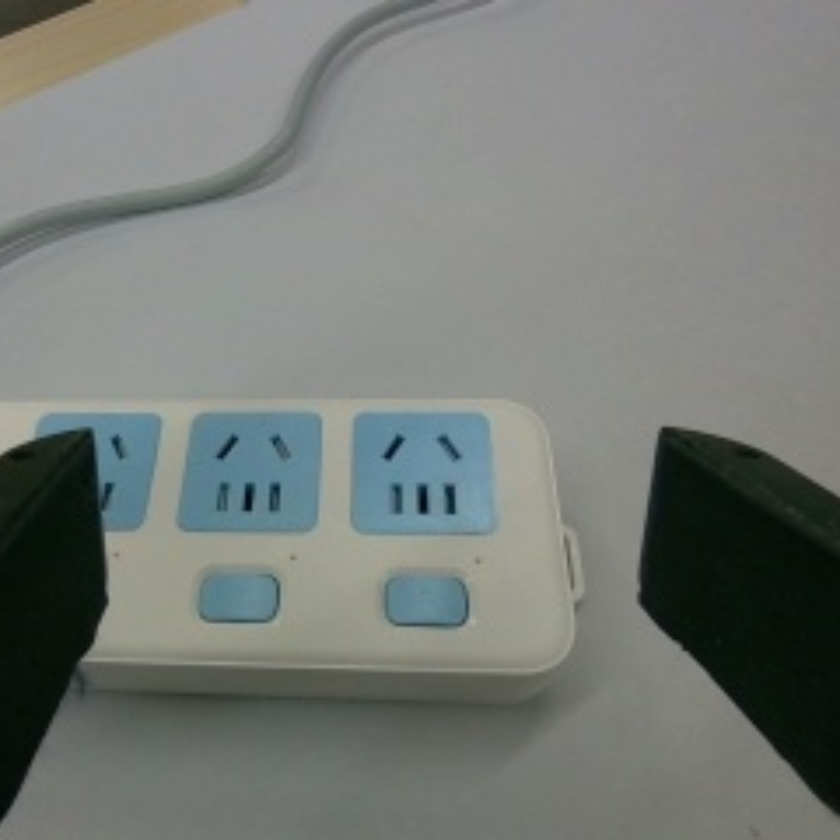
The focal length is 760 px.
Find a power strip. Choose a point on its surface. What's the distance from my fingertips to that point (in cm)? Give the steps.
Where the fingertips would meet: at (384, 464), depth ≈ 11.2 cm
Power strip: at (274, 540), depth ≈ 17.8 cm
Forward = object depth − fingertip depth = 17.8 − 11.2 = 6.6 cm
Right of the fingertips ≈ -1.9 cm
Down from the fingertips ≈ 2.2 cm
Total distance = √(forward² + right² + down²) = √(6.6² + (-1.9)² + 2.2²) = 7.2 cm
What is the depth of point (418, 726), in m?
0.182
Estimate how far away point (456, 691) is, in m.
0.172
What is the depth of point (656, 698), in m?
0.182
